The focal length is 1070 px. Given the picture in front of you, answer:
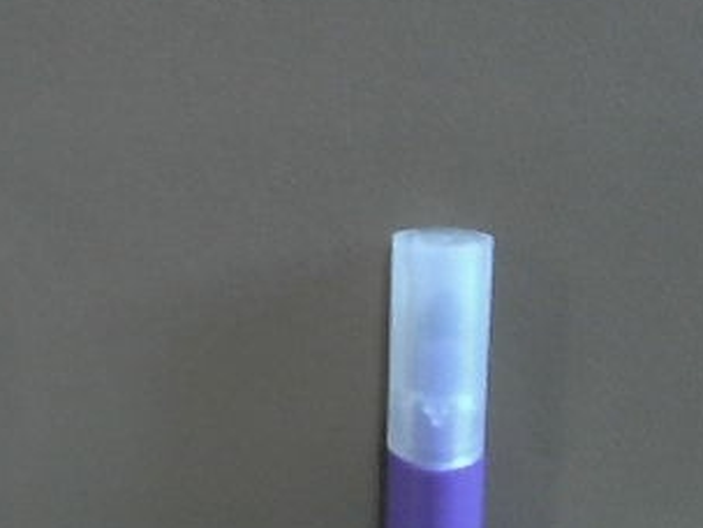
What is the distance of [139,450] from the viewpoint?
0.183m

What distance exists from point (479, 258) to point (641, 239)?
0.095ft

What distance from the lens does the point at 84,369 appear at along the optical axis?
180mm

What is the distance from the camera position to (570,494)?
0.185 metres

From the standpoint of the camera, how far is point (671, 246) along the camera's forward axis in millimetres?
176

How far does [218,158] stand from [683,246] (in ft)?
0.250

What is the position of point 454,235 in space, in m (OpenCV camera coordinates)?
(0.016, -0.005, 0.172)

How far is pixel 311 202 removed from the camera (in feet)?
0.573

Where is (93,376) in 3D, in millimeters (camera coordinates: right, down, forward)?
(-44, 19, 180)

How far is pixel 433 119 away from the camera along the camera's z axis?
172 mm

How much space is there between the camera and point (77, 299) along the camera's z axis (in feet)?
0.583

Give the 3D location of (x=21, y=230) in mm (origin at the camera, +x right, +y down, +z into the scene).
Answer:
(-55, -6, 175)

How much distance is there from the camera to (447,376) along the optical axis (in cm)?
16.7

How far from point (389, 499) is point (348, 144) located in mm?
59

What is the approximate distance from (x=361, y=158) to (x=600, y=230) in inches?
1.58

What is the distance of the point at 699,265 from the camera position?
0.581 ft

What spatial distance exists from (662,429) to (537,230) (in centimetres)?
4.0

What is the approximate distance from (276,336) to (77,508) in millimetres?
47
